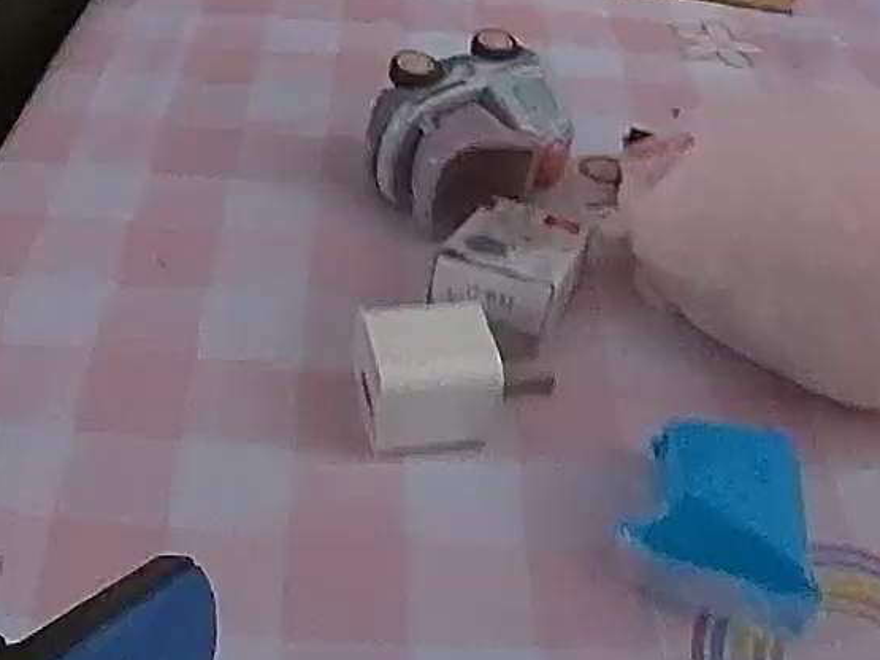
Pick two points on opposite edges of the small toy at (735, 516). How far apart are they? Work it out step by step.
Actual size ~ 4.2 cm
Edges: (708, 611), (761, 428)
Size in the image = sqrt((761 - 708)**2 + (611 - 428)**2) = 191 px
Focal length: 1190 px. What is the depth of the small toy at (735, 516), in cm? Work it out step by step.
Depth = focal length * actual size / size in the image = 1190 * 4.2 / 191 = 26.2 cm
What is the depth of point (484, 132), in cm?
31.9
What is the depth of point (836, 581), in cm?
26.2
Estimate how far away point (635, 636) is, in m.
0.241
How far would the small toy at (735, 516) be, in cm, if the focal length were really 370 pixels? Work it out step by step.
Depth = focal length * actual size / size in the image = 370 * 4.2 / 191 = 8.1 cm
